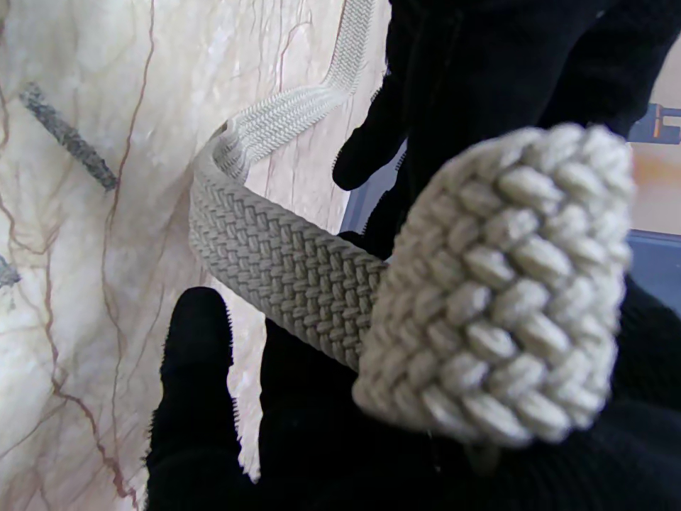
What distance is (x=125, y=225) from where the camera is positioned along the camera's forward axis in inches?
7.89

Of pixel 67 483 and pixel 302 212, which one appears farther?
pixel 302 212

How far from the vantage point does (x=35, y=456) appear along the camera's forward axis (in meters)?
0.179

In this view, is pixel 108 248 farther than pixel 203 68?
No

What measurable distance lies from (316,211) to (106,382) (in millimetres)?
257

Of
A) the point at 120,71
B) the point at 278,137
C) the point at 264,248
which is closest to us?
the point at 264,248

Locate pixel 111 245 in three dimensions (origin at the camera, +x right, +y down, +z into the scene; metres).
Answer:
(-0.110, -0.005, 0.196)

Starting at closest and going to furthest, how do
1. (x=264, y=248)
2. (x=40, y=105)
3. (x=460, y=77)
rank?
(x=460, y=77), (x=264, y=248), (x=40, y=105)

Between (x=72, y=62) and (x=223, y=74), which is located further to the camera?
(x=223, y=74)

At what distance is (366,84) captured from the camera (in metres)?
0.484

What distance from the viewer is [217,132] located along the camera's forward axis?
249mm

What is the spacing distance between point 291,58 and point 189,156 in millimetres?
139

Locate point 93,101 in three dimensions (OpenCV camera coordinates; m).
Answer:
(-0.104, -0.065, 0.174)

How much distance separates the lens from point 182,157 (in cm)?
22.8

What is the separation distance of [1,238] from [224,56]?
0.157 m

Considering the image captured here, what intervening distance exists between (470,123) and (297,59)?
0.288m

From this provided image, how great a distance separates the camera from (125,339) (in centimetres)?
21.4

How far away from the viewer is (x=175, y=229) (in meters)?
0.233

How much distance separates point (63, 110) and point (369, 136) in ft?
0.401

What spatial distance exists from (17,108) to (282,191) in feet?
0.682

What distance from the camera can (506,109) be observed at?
73 millimetres

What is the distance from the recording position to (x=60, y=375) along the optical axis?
0.603 feet

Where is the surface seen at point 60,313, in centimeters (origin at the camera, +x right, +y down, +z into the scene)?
(-12.1, 2.5, 17.8)
